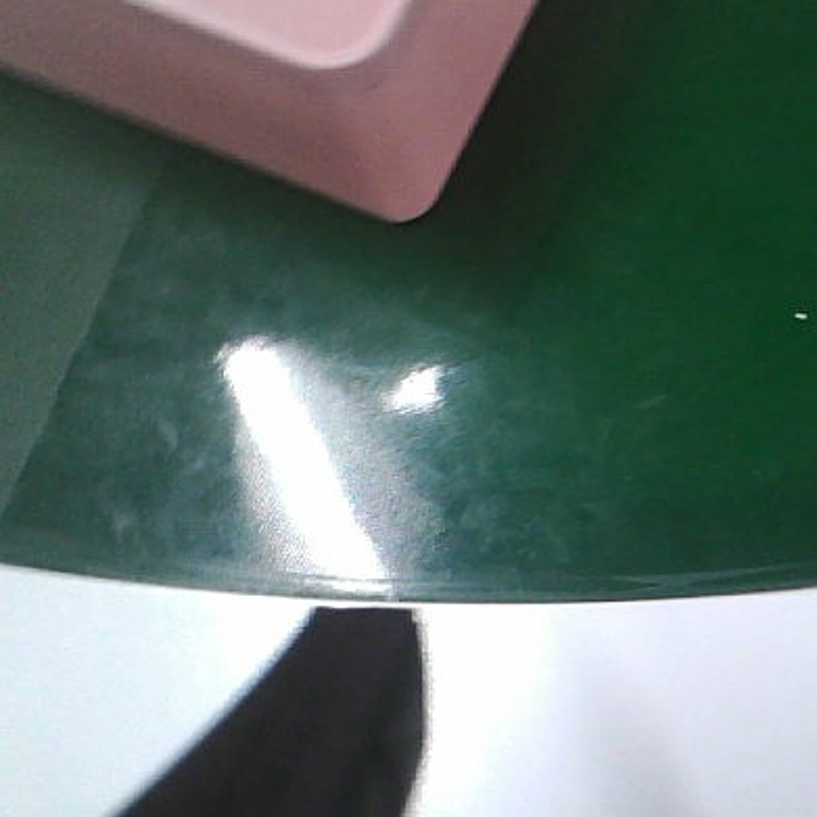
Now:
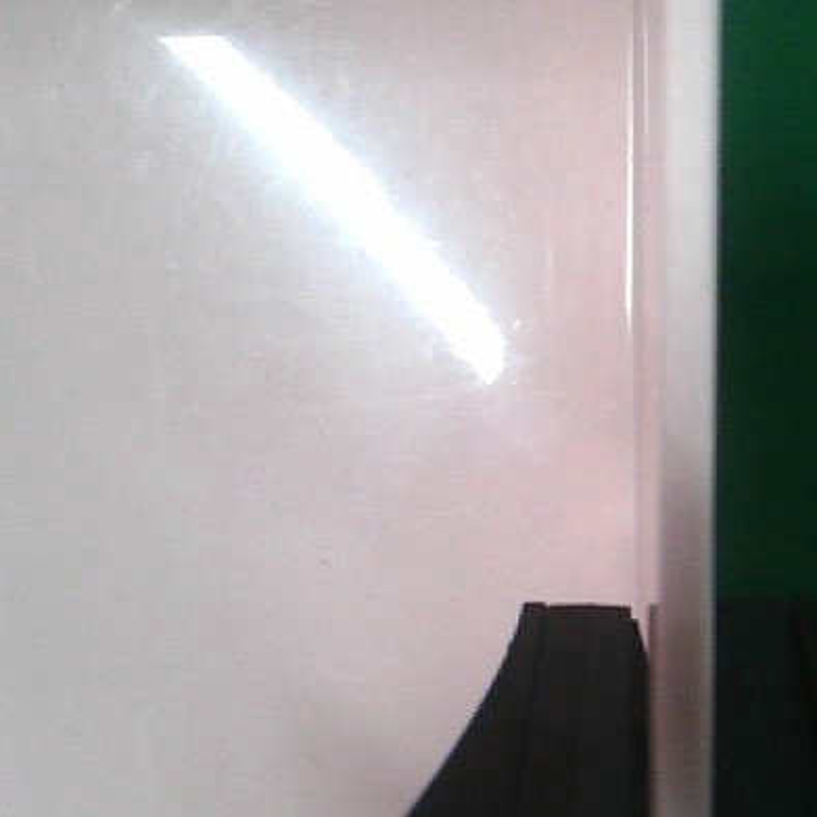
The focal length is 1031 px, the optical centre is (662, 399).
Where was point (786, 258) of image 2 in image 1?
[583, 113]
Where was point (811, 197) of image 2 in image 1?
[621, 71]
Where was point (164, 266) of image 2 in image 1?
out of view
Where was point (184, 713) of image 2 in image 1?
out of view
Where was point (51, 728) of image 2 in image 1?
out of view
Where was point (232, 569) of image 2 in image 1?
out of view
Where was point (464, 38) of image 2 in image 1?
out of view
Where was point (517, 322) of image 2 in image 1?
out of view
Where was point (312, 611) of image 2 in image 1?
out of view
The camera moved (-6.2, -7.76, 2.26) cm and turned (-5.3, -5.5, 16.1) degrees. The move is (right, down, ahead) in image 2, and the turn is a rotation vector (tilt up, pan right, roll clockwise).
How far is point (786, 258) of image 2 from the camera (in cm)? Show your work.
Same point in image 1: (583, 113)
Lens distortion: small
Without the rotation = (583, 113) rotated by (5.3, 5.5, -16.1) degrees = (589, 31)
Disparity in y = 31 − 258 = -227 px
Pixels from centre = 31 − 399 = -368 px
Depth = (focal length × move down − pixels from centre × move ahead) ÷ disparity = (1031 × (-7.76) − (-368) × 2.26) ÷ (-227) = (-8000.56 − (-831.68)) ÷ (-227) = -7168.88 ÷ (-227) = 31.6 cm
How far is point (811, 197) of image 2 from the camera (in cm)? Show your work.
Same point in image 1: (621, 71)
Lens distortion: small
Without the rotation = (621, 71) rotated by (5.3, 5.5, -16.1) degrees = (613, -24)
Disparity in y = -24 − 197 = -221 px
Pixels from centre = -24 − 399 = -423 px
Depth = (focal length × move down − pixels from centre × move ahead) ÷ disparity = (1031 × (-7.76) − (-423) × 2.26) ÷ (-221) = (-8000.56 − (-955.98)) ÷ (-221) = -7044.58 ÷ (-221) = 31.9 cm
